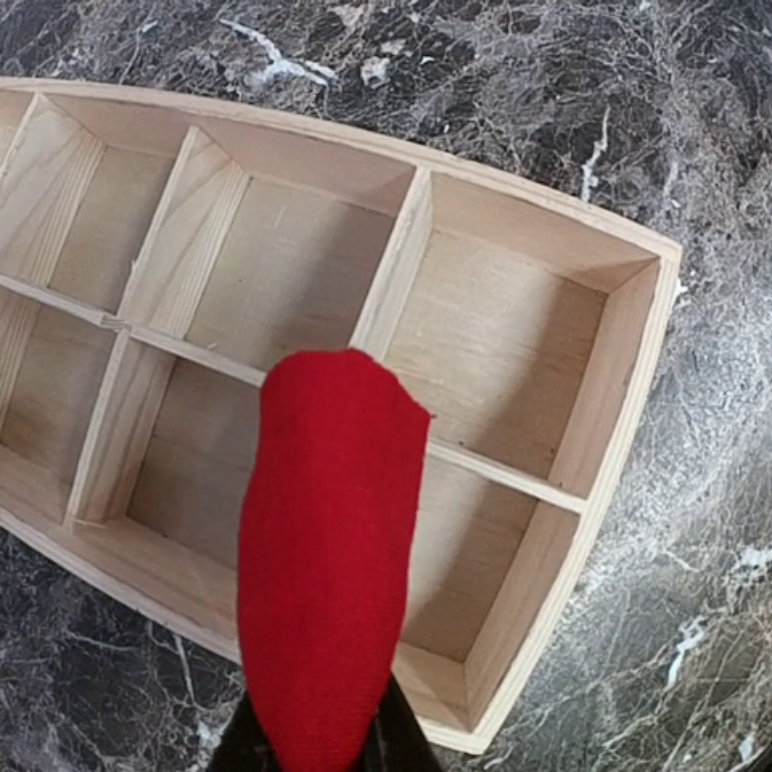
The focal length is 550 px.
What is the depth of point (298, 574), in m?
0.07
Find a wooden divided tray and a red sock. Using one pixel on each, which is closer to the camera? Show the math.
Wooden divided tray: pixel (95, 261), depth ≈ 22.2 cm
Red sock: pixel (328, 518), depth ≈ 7.7 cm
Comparison: 7.7 < 22.2
Closer: red sock
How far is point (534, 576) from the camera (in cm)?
14.9
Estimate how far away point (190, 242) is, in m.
0.19
